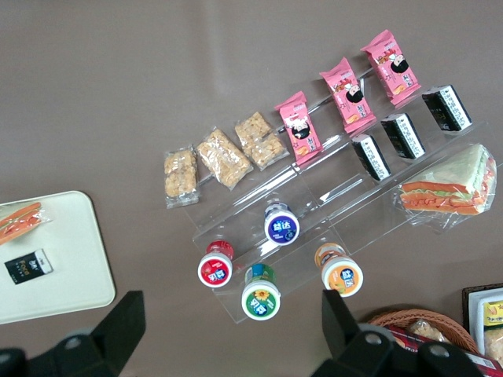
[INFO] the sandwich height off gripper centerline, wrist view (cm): up 2.8
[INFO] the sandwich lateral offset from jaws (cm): right 27.1
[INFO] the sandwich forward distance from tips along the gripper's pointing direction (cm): 23.9
